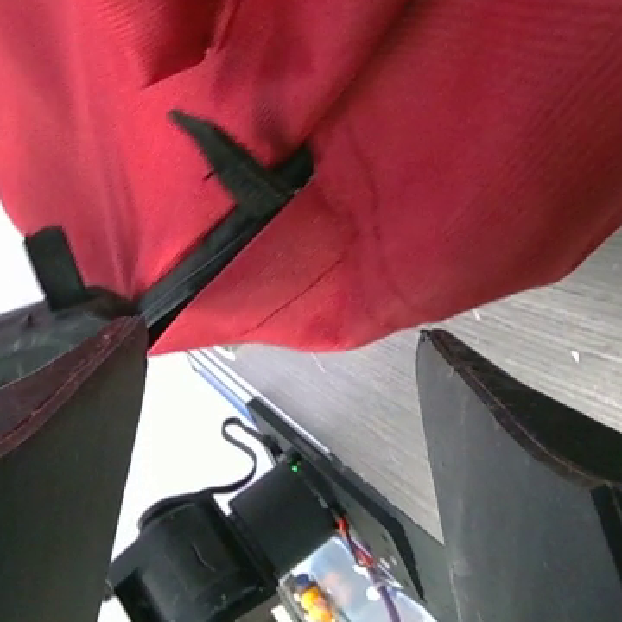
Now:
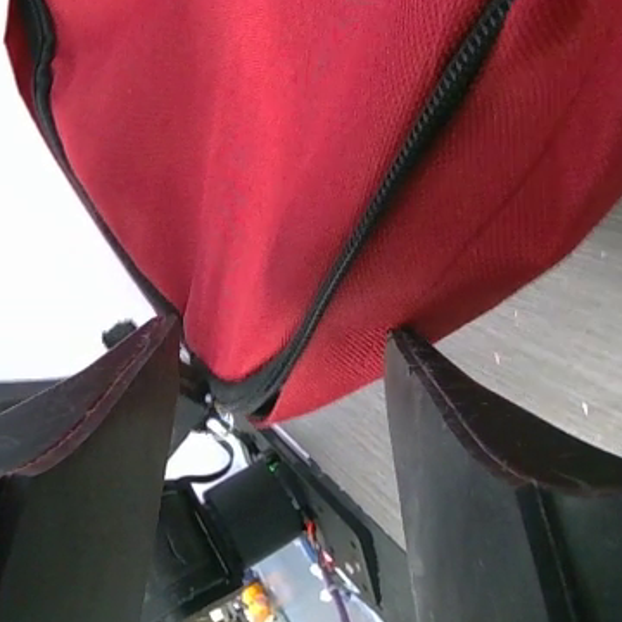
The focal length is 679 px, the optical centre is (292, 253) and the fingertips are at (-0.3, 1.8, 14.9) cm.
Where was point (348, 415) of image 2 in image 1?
[355, 403]
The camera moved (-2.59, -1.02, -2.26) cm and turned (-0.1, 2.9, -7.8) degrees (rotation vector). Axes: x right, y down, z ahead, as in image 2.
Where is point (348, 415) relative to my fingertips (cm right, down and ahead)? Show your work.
Match in image 1: (355, 403)
Lens distortion: small
Without the rotation = (355, 403) rotated by (0.1, -2.9, 7.8) degrees = (300, 406)
Parallax in x = 300 - 348 = -48 px
Pixels from centre = 300 - 292 = 8 px
Depth = (focal length * move right - pixels from centre * move ahead) / parallax = (679 * (-2.59) - 8 * (-2.26)) / (-48) = (-1758.61 - (-18.08)) / (-48) = -1740.53 / (-48) = 36.3 cm
Right of the camera = (x - centre x) * depth / focal length = (348 - 292) * 36.3 / 679 = 3.0 cm
Down from the camera = (y - centre y) * depth / focal length = (415 - 253) * 36.3 / 679 = 8.7 cm
From the fingertips = (right, down, depth) - fingertips = (3.0, 8.7, 36.3) - (-0.3, 1.8, 14.9) = (3.3, 6.9, 21.4) cm
Between the fingers? no
